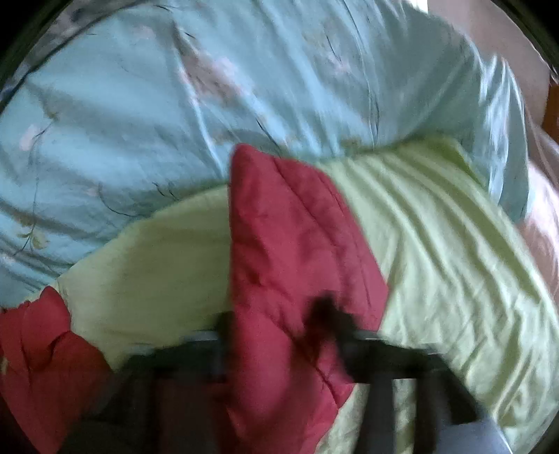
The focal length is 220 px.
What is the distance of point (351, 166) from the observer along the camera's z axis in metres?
0.259

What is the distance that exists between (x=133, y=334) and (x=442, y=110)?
20.99 inches

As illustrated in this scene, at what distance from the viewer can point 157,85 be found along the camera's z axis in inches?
5.88

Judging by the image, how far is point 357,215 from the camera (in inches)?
8.39

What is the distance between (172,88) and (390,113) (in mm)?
306

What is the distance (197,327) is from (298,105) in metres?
0.260

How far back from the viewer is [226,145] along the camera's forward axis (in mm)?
220

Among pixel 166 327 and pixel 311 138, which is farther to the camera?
pixel 311 138

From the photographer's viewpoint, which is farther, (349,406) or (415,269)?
(415,269)

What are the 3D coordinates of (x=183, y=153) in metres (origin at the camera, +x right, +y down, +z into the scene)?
(-0.108, -0.092, 0.203)

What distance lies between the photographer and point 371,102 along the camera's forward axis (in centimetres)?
25.0

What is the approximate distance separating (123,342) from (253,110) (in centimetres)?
28.5

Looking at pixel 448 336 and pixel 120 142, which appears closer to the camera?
pixel 448 336

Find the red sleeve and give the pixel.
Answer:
(293, 238)

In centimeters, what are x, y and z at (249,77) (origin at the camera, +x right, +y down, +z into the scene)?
(-3.6, -17.5, 18.5)

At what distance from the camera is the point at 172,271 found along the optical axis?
192 mm

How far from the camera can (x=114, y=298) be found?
0.178 m

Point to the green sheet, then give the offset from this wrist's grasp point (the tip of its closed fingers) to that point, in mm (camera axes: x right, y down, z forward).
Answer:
(454,262), offset (180, -11, 45)

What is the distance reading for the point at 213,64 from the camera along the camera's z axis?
161mm
